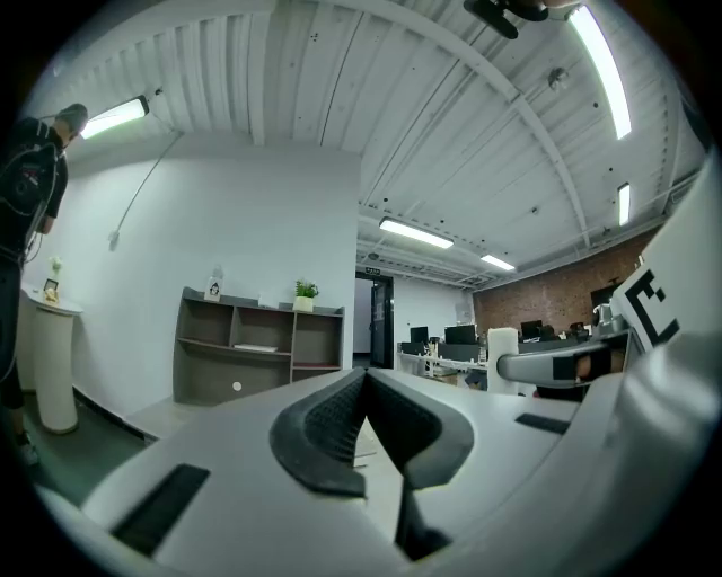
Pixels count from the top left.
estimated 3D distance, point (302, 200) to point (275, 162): 47.8cm.
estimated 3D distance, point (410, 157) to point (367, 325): 391.3cm.
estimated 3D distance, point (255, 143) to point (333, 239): 121.0cm.
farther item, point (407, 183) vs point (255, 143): Point (407, 183).
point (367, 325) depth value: 455.7cm.
